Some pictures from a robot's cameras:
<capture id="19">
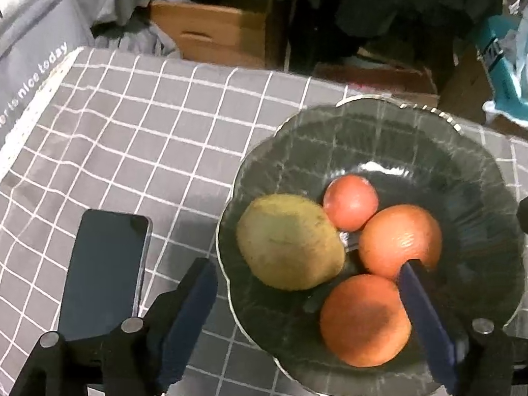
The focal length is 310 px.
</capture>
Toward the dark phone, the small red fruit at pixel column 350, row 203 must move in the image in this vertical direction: down.
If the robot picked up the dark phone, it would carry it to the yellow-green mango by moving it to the right in the frame.
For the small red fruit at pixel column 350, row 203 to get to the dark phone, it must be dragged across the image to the left.
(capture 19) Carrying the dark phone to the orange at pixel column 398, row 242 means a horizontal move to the right in the frame.
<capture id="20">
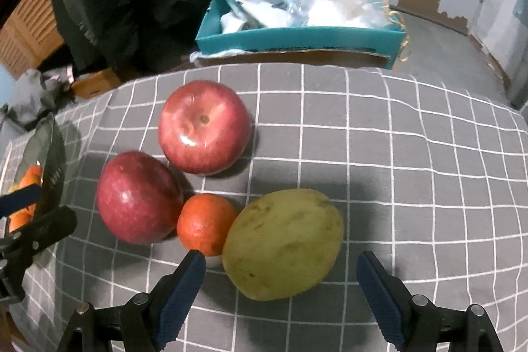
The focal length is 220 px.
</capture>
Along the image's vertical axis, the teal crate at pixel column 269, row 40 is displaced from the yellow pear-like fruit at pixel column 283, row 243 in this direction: up.
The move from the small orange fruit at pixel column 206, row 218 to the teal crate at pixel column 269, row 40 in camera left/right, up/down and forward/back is 0.03m right, 0.26m up and 0.15m forward.
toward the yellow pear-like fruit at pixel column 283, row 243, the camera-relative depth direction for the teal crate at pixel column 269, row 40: closer
